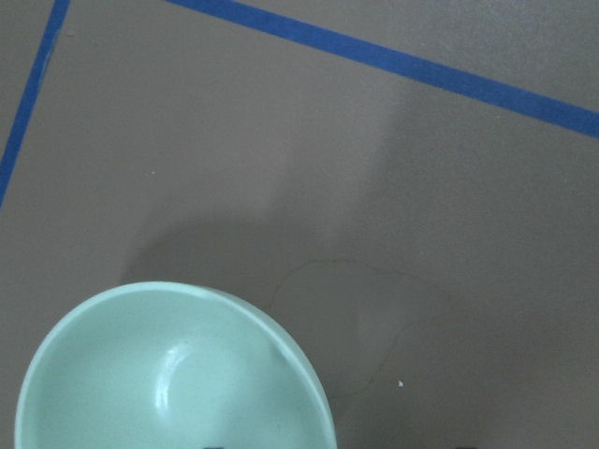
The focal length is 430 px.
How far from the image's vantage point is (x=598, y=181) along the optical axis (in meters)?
0.182

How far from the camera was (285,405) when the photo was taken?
201 mm

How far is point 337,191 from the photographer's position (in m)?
0.206

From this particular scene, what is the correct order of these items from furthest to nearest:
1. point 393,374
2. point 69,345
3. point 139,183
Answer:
point 139,183
point 393,374
point 69,345

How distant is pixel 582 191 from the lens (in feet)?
0.603

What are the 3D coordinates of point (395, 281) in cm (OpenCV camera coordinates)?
(4.4, 2.7, 20.0)

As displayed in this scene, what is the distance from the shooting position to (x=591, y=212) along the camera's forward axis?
0.600 ft

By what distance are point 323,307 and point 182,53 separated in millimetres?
147

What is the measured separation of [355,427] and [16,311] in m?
0.197

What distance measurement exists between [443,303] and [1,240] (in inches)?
9.55

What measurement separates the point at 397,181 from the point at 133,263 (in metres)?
0.142

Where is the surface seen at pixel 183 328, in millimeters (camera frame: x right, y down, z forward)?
(-55, 50, 206)

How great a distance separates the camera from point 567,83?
7.28 inches

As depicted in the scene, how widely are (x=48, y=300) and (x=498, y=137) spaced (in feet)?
0.809

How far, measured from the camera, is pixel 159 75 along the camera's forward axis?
22.5 centimetres

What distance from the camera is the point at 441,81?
19.6cm

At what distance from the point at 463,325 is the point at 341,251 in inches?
2.53

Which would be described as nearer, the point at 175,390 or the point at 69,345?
the point at 69,345

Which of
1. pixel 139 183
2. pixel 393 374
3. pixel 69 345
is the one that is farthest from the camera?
pixel 139 183

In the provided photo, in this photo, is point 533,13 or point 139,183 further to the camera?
point 139,183

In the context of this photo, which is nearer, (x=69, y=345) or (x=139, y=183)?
(x=69, y=345)

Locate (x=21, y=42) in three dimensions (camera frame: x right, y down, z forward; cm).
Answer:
(-15.7, -10.2, 24.3)

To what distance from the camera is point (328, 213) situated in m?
0.207
